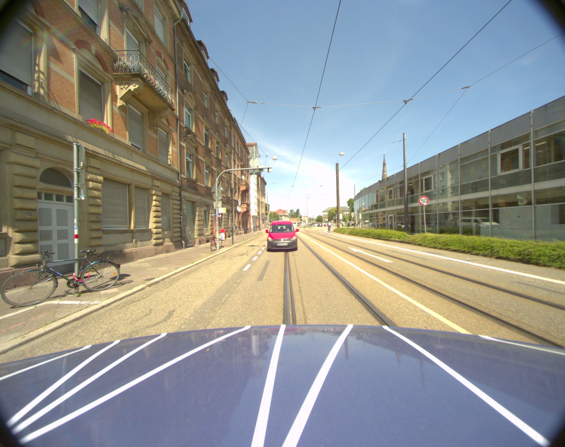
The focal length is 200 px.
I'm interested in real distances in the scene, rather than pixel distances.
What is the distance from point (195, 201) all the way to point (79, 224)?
8437 mm

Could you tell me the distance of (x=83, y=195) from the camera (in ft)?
21.9

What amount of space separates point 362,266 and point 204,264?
6767mm

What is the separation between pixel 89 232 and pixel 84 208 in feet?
2.79

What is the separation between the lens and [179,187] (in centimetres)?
1244

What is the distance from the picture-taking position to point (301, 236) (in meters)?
25.2

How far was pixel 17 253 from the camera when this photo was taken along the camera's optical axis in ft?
16.1

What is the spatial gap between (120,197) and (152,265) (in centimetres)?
316

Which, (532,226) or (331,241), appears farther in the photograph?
(331,241)

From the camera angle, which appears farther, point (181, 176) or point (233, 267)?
point (181, 176)

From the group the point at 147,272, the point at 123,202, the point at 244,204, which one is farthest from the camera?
the point at 244,204

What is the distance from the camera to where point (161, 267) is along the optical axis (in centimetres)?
804

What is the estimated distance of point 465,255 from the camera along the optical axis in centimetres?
889

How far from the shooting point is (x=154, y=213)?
33.1 ft

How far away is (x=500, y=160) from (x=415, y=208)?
299 inches

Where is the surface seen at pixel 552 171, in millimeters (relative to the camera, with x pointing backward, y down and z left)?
(-9683, -2659, -13108)

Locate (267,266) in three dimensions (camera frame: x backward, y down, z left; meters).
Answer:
(-7.91, 1.63, 0.63)

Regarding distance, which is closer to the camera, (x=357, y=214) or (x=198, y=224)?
(x=198, y=224)

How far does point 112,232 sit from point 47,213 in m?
2.22

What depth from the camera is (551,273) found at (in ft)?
19.5

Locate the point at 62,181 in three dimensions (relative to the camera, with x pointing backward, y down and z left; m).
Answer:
(-6.28, -1.41, 7.02)

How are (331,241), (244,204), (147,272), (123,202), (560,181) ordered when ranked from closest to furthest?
(147,272) < (123,202) < (560,181) < (331,241) < (244,204)

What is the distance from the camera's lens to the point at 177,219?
12260mm
